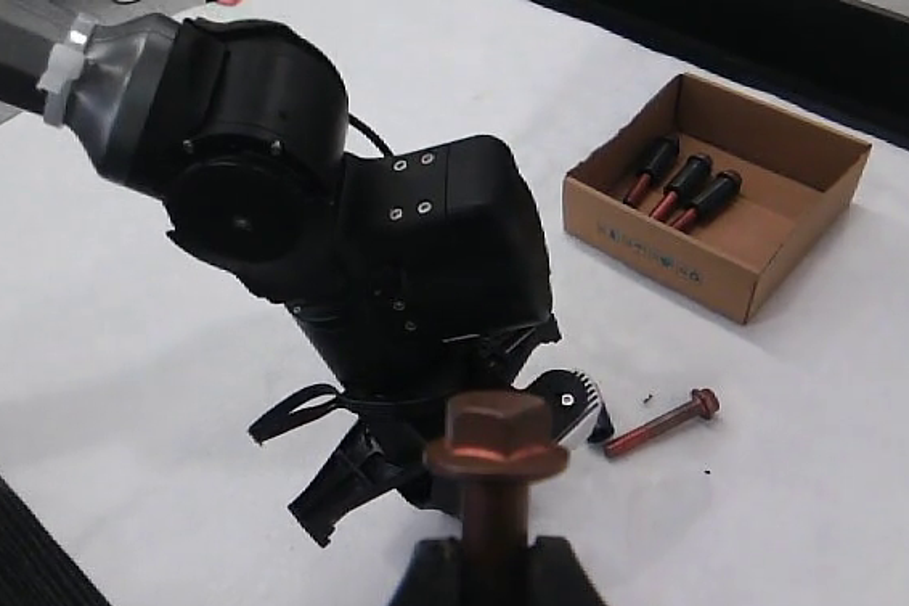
Q1. What does the box measure across (metres)?
A1. About 0.155 m.

Q2. Depth to the box, please. [metres]
A2. About 0.508 m.

Q3. How far apart, point to point, are the box @ column 675, row 262 and the loose bolt @ column 662, row 421 (metres)?
A3. About 0.110 m.

Q4. How far off is the loose bolt from whoever took this picture (metres)?
A4. About 0.463 m.

